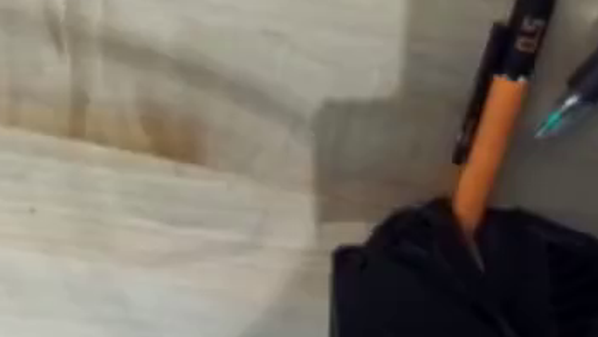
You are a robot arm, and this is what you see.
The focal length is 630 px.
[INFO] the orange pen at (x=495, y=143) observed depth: 0.193 metres
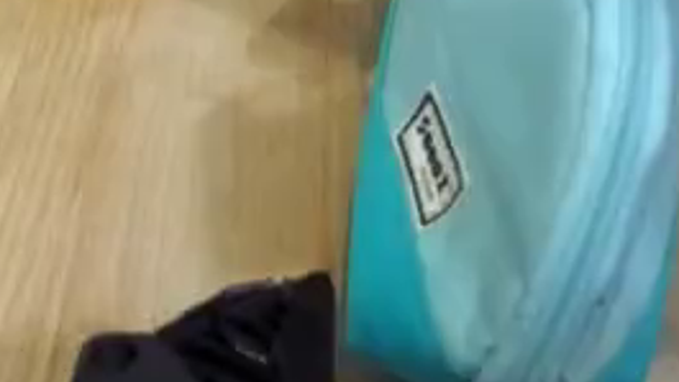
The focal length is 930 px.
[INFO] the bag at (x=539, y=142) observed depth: 0.195 metres
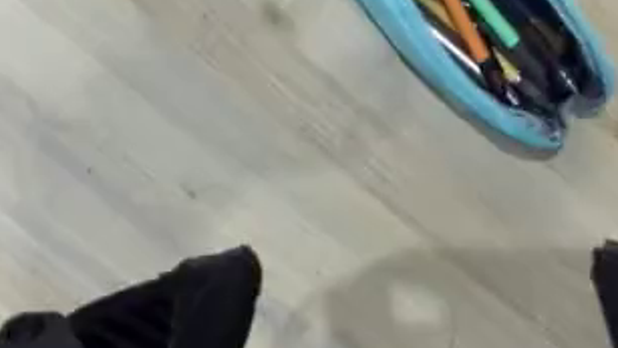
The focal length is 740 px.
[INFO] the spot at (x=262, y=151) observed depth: 0.506 metres
